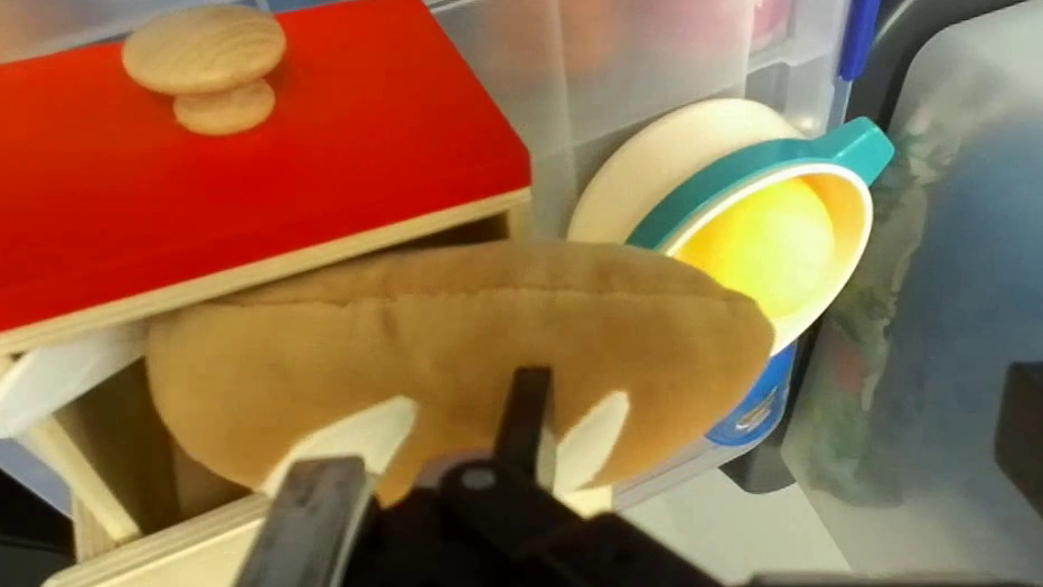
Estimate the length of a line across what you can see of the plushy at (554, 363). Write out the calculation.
Physical size ≈ 12.9 cm
Endpoints: (152, 396), (771, 346)
Size in pixels = sqrt((771 - 152)^2 + (396 - 346)^2) = 621 px
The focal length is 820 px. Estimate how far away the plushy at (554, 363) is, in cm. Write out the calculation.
Distance = focal length * physical size / size in pixels = 820 * 12.9 / 621 = 17.0 cm
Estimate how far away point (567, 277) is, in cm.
16.6
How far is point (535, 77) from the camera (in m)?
0.29
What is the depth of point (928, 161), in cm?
47.5
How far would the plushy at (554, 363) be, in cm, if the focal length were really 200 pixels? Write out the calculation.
Distance = focal length * physical size / size in pixels = 200 * 12.9 / 621 = 4.2 cm
